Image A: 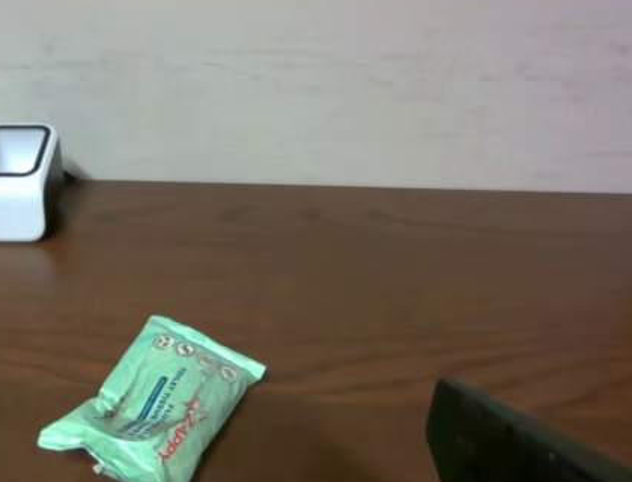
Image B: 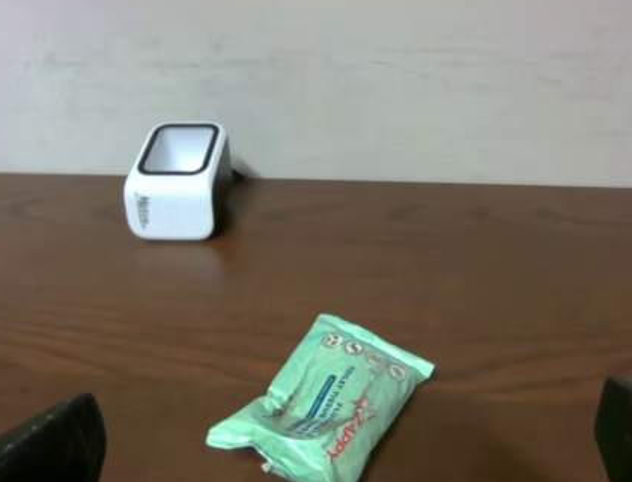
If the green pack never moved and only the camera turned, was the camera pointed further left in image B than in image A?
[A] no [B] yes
[B]
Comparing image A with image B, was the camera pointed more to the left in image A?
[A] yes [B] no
[B]
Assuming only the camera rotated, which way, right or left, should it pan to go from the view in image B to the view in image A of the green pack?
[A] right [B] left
[A]
